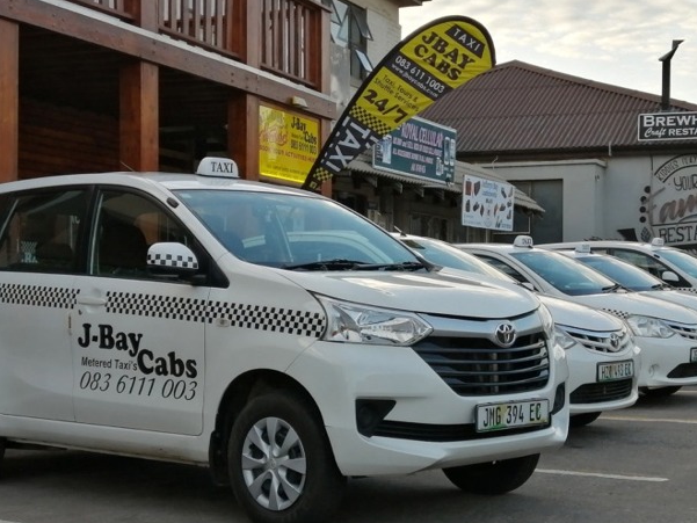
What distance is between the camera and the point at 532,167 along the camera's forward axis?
38059mm

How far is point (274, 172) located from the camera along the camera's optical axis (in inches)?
559

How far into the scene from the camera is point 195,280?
20.2 feet

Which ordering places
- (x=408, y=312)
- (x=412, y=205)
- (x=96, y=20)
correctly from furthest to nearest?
1. (x=412, y=205)
2. (x=96, y=20)
3. (x=408, y=312)

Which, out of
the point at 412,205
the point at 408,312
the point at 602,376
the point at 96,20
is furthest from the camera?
the point at 412,205

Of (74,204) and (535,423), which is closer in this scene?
(535,423)

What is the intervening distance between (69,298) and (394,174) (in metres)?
14.6

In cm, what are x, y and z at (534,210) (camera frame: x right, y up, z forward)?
(506, 139, 3231)

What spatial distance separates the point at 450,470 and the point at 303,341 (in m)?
1.71

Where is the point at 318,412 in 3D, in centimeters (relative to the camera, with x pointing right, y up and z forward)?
(-14, -72, 565)

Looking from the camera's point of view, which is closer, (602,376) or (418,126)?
(602,376)

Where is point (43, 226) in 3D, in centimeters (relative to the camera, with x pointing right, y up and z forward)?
(-186, 21, 725)

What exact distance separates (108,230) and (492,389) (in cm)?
245

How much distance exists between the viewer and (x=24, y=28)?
34.6 ft

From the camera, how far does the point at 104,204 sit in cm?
693

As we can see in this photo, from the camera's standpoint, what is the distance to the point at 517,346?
6.02 meters

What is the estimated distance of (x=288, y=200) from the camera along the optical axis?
701 centimetres

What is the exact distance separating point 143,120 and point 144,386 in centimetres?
571

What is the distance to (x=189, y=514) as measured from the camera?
20.9ft

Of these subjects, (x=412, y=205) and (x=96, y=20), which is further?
(x=412, y=205)

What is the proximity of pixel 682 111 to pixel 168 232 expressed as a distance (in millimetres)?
35397

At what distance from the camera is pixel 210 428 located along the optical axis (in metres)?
6.03

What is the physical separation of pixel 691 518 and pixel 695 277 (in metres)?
9.49
